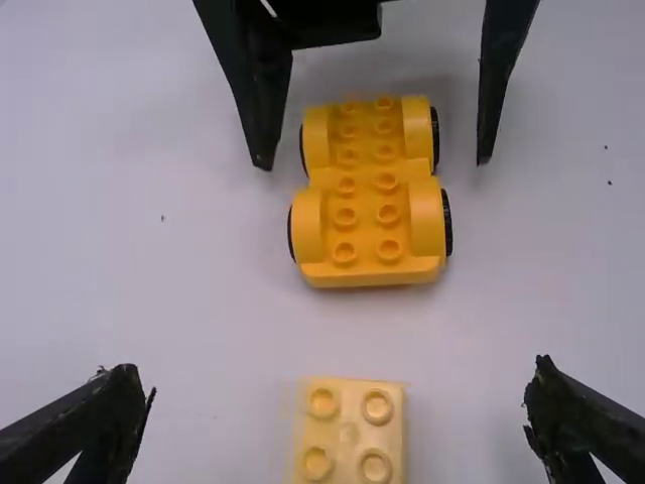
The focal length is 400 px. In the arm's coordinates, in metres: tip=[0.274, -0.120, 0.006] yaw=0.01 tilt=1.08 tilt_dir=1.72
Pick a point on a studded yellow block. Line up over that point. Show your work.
Studded yellow block: pixel (350, 420)
Where the gripper would land: (355, 411)
Gap right in the picture ≈ -0.002 m
Gap up in the picture ≈ -0.003 m
Picture right, in the arm's axes = (cos(yaw), sin(yaw)) = (cos(0.01), sin(0.01)) = (1.000, 0.010)
Picture up, in the arm's axes = (-sin(yaw), cos(yaw)) = (-0.010, 1.000)
Move = gap right × picture right + gap up × picture up = -0.002 × (1.000, 0.010) + (-0.003) × (-0.010, 1.000) = (-0.002, -0.003) m
Goal = tip + move = (0.274, -0.120) + (-0.002, -0.003) = (0.272, -0.123) m
Distance to move = √((-0.002)² + (-0.003)²) = 0.004 m
Already lined up (within 0.02 m)? 0.004 < 0.02, so yes
